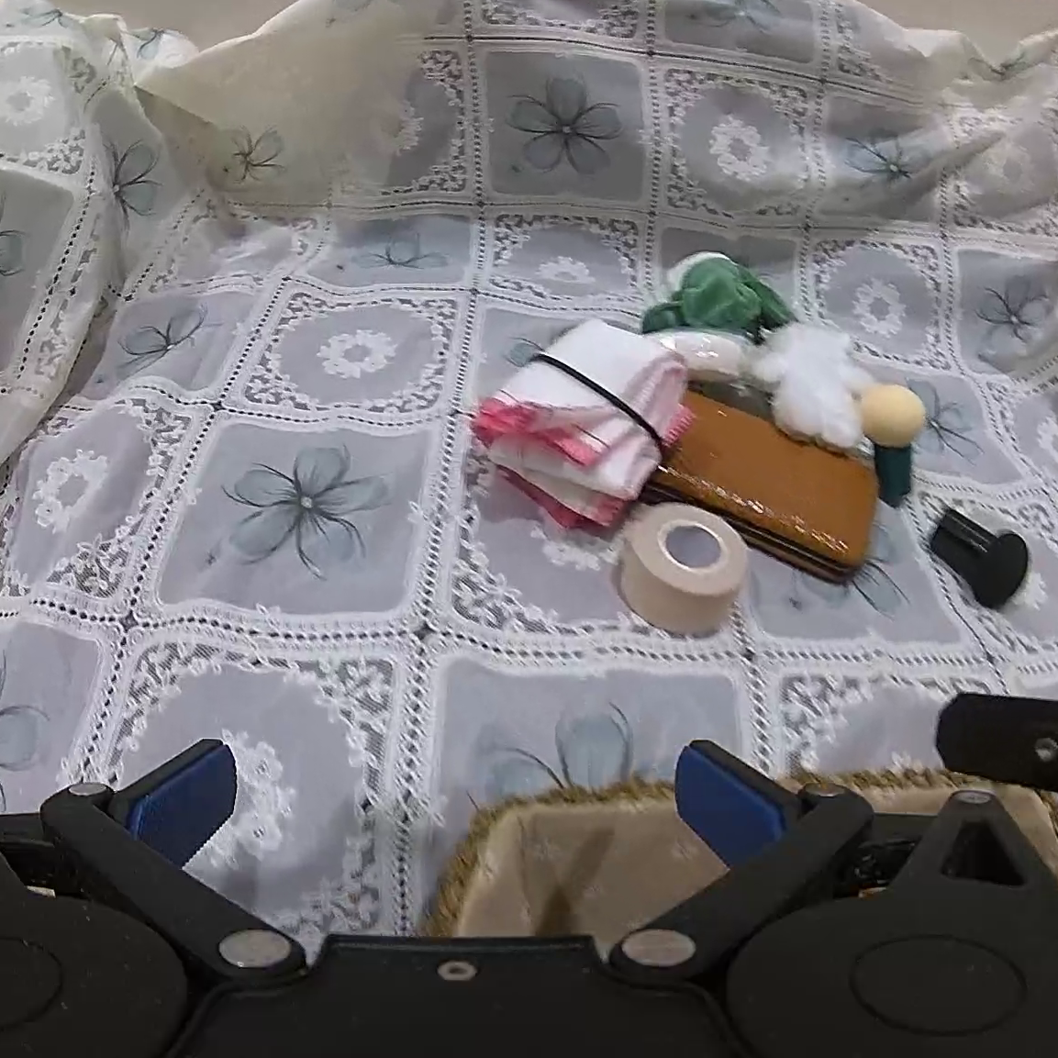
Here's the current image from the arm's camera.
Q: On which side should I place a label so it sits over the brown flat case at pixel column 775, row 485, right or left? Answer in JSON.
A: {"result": "right"}
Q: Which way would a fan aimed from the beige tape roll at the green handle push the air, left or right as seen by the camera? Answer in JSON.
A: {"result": "right"}
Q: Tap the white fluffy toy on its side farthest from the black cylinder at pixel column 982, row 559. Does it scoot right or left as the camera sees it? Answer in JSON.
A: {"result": "right"}
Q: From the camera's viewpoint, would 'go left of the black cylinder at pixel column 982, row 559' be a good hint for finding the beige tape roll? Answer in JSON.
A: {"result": "yes"}
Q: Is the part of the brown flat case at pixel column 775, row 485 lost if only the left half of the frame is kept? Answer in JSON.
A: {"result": "yes"}
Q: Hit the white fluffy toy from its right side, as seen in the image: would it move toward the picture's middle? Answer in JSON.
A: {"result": "yes"}
